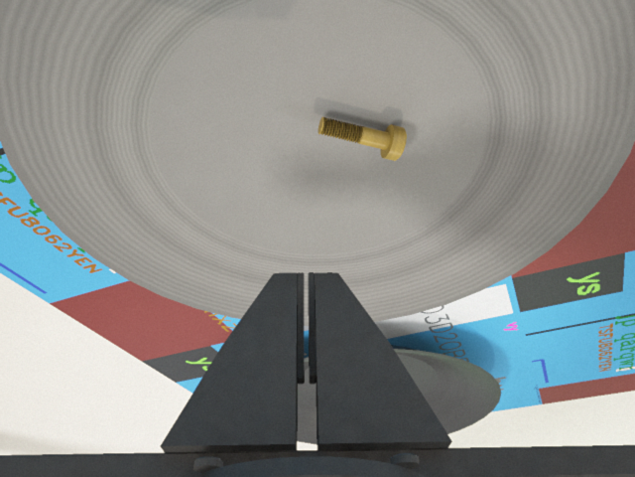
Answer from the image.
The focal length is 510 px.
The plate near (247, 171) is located 6.9 cm from the end effector's fingertips.
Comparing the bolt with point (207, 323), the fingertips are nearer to the bolt.
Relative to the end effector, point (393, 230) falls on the right.
